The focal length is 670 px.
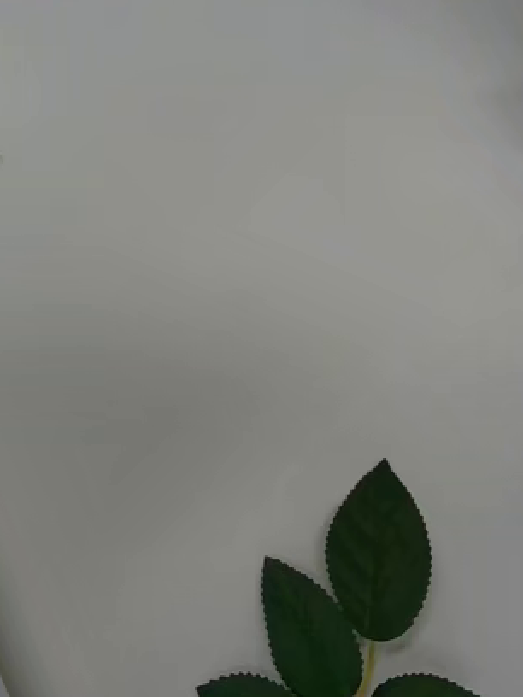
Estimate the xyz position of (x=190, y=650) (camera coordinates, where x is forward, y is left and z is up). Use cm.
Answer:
(25.7, 2.7, -11.5)

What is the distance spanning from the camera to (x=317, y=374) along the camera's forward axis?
31.5 centimetres

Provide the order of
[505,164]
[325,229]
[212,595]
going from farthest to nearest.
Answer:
[505,164], [325,229], [212,595]

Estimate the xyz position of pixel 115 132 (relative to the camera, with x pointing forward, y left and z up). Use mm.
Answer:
(346, 75, 112)

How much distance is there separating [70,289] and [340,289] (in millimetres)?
130

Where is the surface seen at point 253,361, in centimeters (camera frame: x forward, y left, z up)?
(31.1, 0.3, -0.6)

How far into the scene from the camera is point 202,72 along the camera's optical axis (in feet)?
1.229

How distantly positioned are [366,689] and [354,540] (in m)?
0.056

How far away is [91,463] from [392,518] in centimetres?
12.8

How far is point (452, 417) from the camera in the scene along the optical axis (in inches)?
12.61

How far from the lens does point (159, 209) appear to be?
0.333 m

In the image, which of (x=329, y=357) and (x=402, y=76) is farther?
(x=402, y=76)

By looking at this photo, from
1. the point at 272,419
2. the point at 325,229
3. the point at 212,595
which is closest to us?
the point at 212,595

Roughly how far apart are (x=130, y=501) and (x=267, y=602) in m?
0.068

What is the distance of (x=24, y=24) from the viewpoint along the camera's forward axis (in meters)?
0.361

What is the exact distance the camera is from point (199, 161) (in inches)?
13.78

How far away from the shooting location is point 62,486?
0.272 metres

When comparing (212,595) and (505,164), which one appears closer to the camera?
(212,595)

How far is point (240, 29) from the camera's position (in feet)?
1.294

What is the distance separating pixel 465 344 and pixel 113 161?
0.201m

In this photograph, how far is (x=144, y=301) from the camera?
1.023 feet

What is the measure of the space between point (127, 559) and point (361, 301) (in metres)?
0.164
